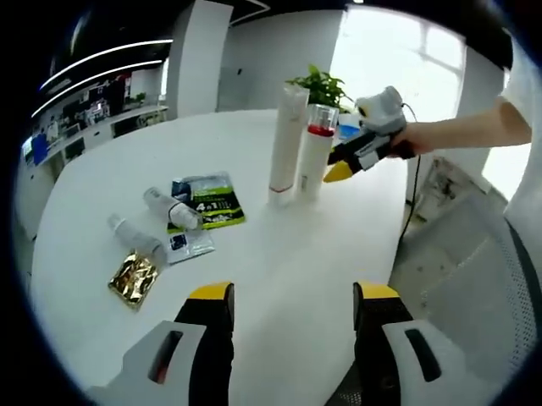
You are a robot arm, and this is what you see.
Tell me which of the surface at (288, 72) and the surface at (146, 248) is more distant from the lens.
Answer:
surface at (288, 72)
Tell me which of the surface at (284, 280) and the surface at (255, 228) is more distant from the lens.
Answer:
surface at (255, 228)
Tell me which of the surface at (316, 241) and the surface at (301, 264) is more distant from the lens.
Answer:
surface at (316, 241)
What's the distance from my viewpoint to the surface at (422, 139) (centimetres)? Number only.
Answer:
23.0
